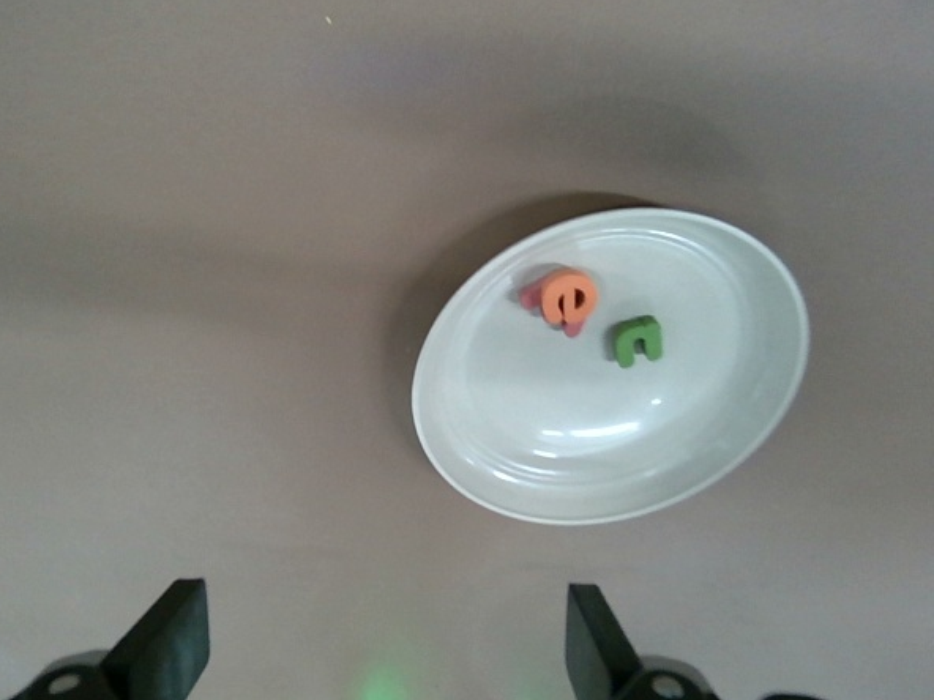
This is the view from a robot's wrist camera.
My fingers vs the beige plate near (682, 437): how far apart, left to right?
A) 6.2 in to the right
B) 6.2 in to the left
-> A
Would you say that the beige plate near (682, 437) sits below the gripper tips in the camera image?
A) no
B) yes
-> A
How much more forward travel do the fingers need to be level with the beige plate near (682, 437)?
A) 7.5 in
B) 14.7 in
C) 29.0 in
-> A
